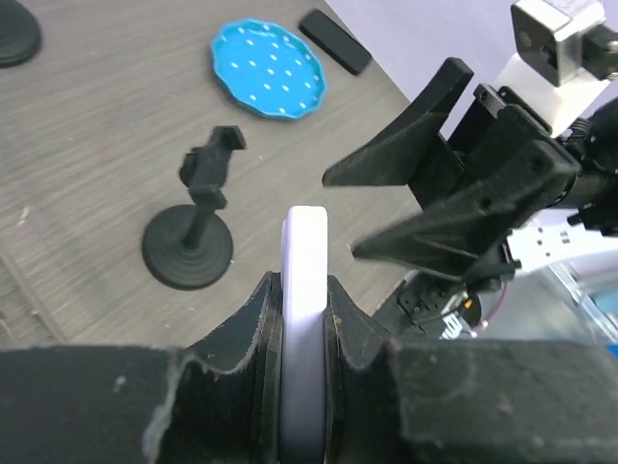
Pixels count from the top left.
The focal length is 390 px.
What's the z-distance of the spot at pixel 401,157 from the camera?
28.8 centimetres

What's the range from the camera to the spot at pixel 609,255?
73.9 centimetres

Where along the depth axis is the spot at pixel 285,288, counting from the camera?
10.6 centimetres

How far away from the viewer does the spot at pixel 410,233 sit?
23.0 centimetres

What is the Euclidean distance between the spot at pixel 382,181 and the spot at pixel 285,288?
21.3 centimetres

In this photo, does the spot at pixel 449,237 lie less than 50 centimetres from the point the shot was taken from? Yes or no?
yes

